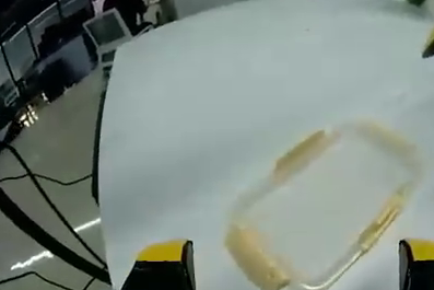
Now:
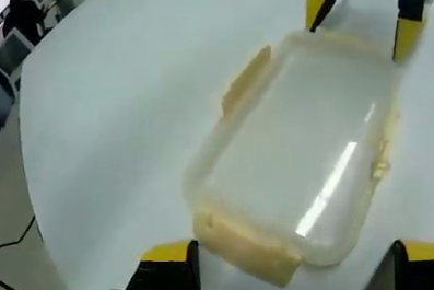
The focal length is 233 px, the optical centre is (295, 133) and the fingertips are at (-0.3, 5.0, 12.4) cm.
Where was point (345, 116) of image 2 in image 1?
[365, 198]
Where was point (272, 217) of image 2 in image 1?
[282, 248]
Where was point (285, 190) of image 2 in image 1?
[300, 233]
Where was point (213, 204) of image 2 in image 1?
[247, 226]
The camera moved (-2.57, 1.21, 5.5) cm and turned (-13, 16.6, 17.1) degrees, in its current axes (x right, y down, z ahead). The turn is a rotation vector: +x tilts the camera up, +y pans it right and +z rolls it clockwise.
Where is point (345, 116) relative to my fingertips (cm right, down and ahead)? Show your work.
Match in image 1: (365, 198)
Lens distortion: too large to triangulate
Estimated depth ≈ 16.4 cm
Right of the camera = (x - centre x) × depth / focal length = (345 - 295) × 16.4 / 233 = 3.5 cm
Down from the camera = (y - centre y) × depth / focal length = (116 - 133) × 16.4 / 233 = -1.2 cm
From the fingertips = (right, down, depth) - fingertips = (3.5, -1.2, 16.4) - (-0.3, 5.0, 12.4) = (3.8, -6.2, 4.0) cm
Would closing now pinch that exact spot? no
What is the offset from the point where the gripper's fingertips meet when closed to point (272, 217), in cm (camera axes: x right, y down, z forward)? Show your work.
Match in image 1: (282, 248)
Lens distortion: too large to triangulate
Estimated depth ≈ 12.7 cm
Right of the camera ≈ -1.4 cm
Down from the camera ≈ 4.9 cm
From the fingertips = (right, down, depth) - fingertips = (-1.4, 4.9, 12.7) - (-0.3, 5.0, 12.4) = (-1.1, -0.1, 0.3) cm
Would closing now pinch that exact spot? yes
